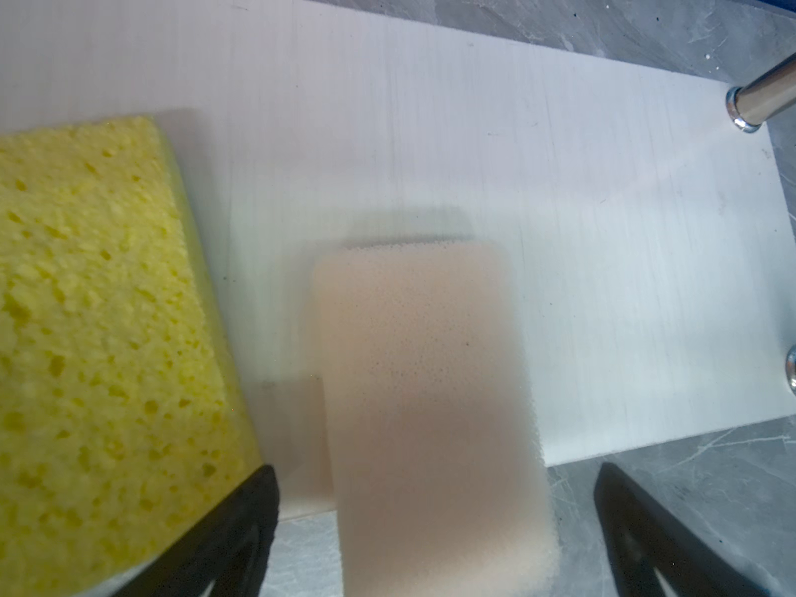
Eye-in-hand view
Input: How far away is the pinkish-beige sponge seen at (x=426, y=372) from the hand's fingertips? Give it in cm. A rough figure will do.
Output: 3 centimeters
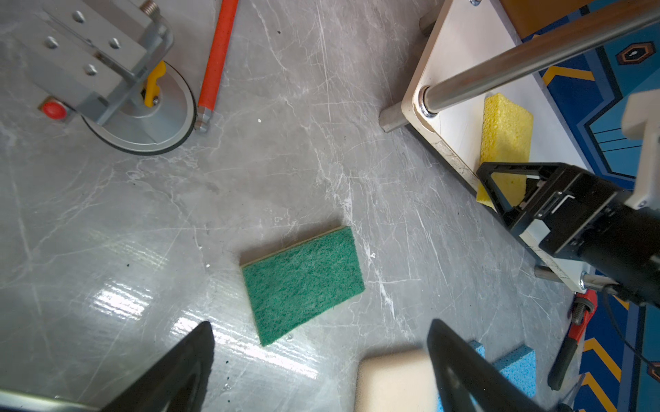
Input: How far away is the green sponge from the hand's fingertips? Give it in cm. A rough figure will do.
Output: 12 centimeters
